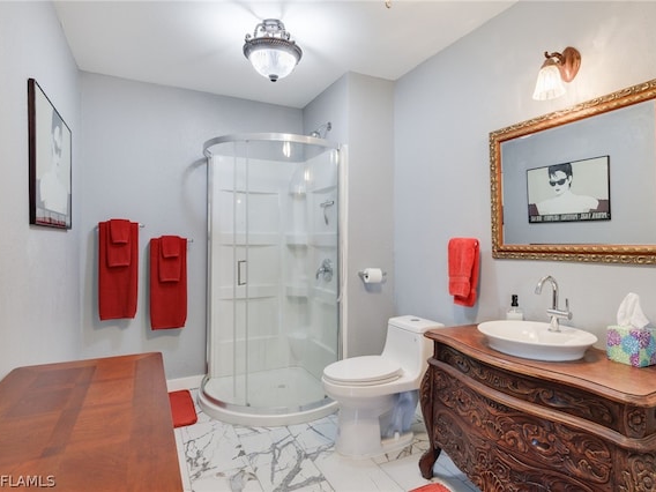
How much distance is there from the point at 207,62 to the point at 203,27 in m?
0.50

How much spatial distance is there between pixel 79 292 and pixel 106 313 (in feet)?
0.79

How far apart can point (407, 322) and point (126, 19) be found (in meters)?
2.47

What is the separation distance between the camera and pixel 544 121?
6.04ft

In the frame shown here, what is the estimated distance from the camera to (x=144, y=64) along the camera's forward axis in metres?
2.80

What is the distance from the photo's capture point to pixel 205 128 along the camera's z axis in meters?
3.32

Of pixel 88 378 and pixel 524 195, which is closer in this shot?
pixel 88 378

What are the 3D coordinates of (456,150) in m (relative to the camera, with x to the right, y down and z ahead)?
(0.82, -0.61, 2.40)

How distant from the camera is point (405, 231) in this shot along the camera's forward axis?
288 cm

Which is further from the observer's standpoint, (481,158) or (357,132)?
(357,132)

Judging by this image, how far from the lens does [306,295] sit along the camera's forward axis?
9.60 ft

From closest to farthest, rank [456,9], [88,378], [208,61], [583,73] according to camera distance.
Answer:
1. [88,378]
2. [583,73]
3. [456,9]
4. [208,61]

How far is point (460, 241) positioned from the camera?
2.26 m

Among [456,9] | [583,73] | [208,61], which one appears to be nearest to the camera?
[583,73]

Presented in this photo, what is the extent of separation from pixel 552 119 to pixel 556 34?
42 centimetres

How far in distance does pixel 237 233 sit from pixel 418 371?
5.41 feet

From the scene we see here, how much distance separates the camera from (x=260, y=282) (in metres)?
2.90

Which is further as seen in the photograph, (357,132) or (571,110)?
(357,132)

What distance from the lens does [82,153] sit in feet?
9.63

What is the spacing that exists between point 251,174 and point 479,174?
1.62m

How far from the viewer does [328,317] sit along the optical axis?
293 centimetres

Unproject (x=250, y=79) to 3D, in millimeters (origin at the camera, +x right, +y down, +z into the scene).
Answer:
(-611, -1317, 3031)

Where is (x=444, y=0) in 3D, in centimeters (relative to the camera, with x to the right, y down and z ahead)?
(62, -130, 200)
